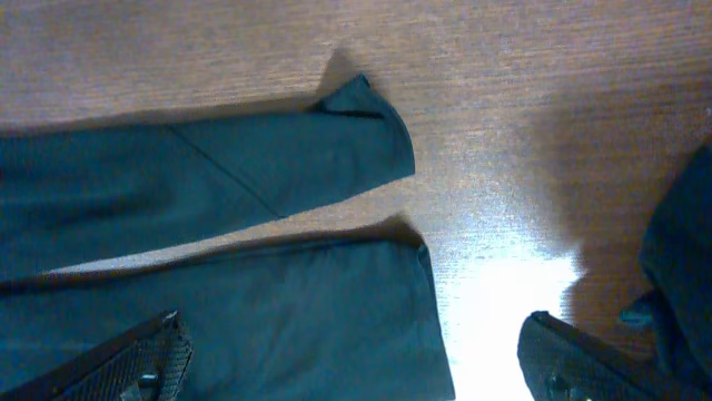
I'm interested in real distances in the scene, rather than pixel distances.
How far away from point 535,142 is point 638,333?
0.486 ft

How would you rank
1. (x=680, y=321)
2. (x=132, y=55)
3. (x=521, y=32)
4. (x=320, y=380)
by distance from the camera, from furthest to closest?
(x=320, y=380)
(x=132, y=55)
(x=521, y=32)
(x=680, y=321)

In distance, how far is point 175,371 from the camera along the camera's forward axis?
0.092 meters

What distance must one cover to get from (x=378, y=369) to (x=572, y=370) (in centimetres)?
20.6

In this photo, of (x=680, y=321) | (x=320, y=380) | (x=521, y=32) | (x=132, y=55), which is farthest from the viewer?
(x=320, y=380)

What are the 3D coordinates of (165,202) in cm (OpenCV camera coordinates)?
(-12.9, 0.2, 24.7)

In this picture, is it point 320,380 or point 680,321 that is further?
point 320,380

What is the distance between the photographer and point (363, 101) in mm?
215

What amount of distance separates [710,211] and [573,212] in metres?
0.062

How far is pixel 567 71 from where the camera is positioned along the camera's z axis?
0.210 metres

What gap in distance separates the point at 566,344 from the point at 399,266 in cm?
16.9

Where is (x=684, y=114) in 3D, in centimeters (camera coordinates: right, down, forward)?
(19.4, -5.0, 20.9)

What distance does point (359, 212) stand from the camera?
241 mm

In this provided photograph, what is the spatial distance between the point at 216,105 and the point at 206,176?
0.047 metres

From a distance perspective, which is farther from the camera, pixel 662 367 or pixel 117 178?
pixel 117 178

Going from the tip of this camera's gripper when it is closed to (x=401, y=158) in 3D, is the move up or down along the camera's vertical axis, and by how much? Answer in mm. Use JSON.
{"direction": "up", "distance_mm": 60}

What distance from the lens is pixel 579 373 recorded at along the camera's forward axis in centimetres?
7.3

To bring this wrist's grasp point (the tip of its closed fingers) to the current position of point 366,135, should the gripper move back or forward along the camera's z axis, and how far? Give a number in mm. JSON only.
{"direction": "forward", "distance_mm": 125}

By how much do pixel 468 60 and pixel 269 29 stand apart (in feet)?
0.404

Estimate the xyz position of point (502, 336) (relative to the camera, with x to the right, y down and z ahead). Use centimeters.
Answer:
(10.4, 9.5, 24.9)

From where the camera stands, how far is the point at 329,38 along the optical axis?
220 mm

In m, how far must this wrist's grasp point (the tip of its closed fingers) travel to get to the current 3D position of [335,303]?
0.164

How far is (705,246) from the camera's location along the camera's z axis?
0.180 meters

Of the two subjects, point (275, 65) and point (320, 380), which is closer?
point (275, 65)

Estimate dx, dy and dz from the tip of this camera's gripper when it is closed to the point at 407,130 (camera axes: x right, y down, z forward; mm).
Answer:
(32, -74, 113)

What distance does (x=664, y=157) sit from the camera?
215 mm

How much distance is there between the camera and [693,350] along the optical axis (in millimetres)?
169
